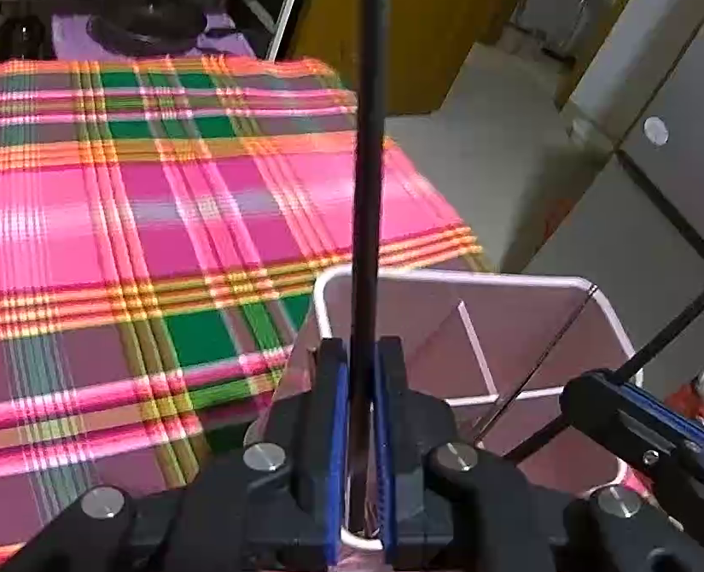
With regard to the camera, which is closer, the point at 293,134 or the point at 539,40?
the point at 293,134

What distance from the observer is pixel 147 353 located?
284mm

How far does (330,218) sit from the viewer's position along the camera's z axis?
412 mm

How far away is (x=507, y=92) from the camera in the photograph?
2.662m

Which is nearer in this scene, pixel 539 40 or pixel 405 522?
pixel 405 522

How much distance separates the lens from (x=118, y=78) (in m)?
0.433

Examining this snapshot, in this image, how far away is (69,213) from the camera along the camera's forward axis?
0.317m

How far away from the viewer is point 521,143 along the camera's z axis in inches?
90.26

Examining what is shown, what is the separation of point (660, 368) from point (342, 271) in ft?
3.518

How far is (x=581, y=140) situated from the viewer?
253.2 cm

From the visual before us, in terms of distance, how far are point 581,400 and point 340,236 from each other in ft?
0.890

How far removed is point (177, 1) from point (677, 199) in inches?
51.34

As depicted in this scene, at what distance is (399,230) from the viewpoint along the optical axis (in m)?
0.428

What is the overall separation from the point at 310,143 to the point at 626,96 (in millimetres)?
2651

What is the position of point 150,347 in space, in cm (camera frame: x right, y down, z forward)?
(-11.5, 3.7, 28.7)

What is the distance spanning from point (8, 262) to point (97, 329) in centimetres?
7.5

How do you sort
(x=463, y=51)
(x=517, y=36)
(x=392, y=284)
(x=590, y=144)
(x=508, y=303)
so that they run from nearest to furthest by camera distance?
(x=392, y=284) < (x=508, y=303) < (x=463, y=51) < (x=590, y=144) < (x=517, y=36)

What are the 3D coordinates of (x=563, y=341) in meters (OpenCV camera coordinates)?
(0.107, 0.030, 0.252)

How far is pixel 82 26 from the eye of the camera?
1.115 metres

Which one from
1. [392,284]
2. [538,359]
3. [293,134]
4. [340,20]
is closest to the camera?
[392,284]

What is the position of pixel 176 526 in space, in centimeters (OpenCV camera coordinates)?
(-2.5, 3.5, 6.8)

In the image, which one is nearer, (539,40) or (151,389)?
(151,389)

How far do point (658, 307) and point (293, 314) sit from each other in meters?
0.938
